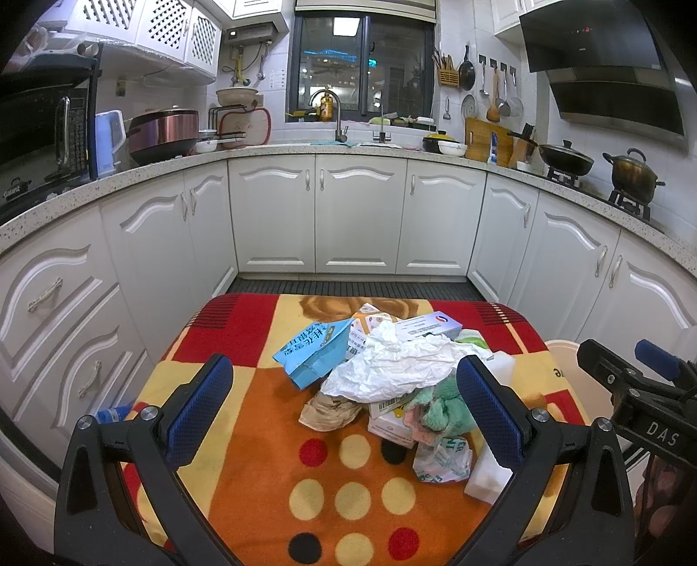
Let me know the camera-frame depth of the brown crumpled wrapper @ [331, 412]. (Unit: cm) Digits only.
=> 23.4
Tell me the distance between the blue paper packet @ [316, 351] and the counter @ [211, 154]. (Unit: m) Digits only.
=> 1.083
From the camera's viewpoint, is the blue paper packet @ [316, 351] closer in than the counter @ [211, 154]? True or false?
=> true
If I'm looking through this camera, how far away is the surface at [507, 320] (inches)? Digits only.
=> 16.0
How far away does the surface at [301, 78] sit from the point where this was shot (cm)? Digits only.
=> 148.4
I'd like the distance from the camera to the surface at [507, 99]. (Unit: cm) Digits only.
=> 119.4
